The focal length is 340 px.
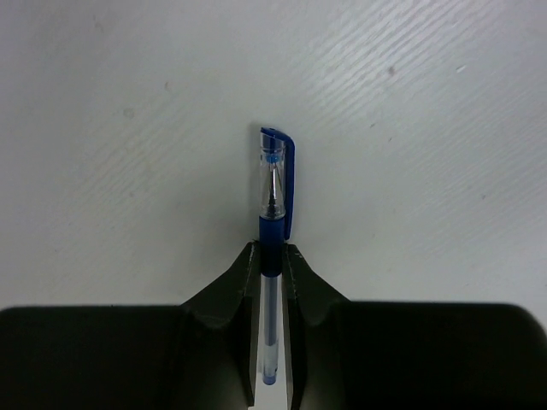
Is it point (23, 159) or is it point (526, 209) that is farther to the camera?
point (526, 209)

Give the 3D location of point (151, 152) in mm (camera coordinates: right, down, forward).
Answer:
(-44, -19, 123)

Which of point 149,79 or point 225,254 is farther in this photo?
point 225,254

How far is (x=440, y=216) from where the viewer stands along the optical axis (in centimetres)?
14.9

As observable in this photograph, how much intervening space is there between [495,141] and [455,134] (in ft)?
0.058

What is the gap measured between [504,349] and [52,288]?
0.171m

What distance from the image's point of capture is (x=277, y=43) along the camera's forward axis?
0.109 m

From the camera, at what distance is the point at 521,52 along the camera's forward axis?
11.7cm

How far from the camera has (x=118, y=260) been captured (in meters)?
0.146

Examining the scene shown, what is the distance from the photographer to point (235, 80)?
4.47 inches

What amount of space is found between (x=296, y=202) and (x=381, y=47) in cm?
6.4

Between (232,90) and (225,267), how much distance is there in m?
0.078

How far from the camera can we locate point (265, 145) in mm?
122

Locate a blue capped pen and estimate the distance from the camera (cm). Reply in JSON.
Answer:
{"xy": [275, 183], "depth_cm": 12.8}

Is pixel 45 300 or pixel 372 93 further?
pixel 45 300

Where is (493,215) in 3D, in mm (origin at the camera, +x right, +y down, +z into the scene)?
(101, 5, 152)

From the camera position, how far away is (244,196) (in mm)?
136

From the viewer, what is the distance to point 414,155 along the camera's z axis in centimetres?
13.3
